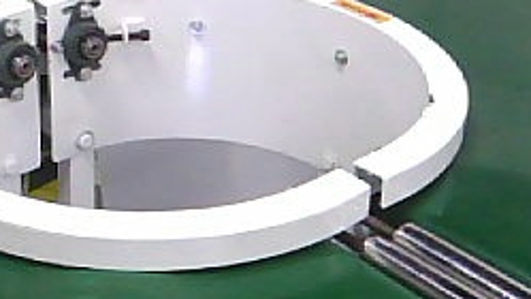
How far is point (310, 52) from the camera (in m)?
1.34
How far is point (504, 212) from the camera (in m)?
0.97
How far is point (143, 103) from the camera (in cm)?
143.7
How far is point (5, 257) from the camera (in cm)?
88.4
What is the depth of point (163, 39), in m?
1.40
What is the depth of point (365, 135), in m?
1.30
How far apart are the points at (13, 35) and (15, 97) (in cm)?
8.4
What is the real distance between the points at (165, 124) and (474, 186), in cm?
52.5
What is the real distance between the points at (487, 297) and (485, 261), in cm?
5.5
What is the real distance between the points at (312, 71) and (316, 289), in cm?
53.0
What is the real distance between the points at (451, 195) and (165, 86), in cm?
51.3
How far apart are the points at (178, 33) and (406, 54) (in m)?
0.33
